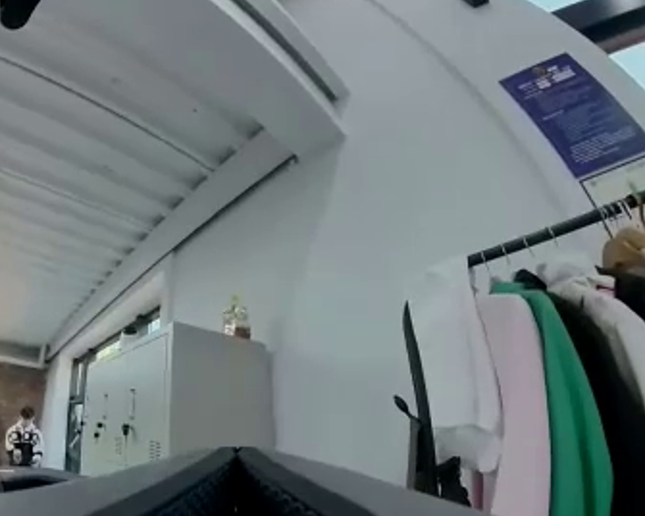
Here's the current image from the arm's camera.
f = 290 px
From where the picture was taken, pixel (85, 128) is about 1.13 m away.
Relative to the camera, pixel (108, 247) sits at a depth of 1.87 m.
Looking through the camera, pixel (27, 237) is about 1.48 m away.
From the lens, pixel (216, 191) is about 1.57 m away.
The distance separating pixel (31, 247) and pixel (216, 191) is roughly 1.64 m.
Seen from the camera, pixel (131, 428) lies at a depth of 0.64 m.
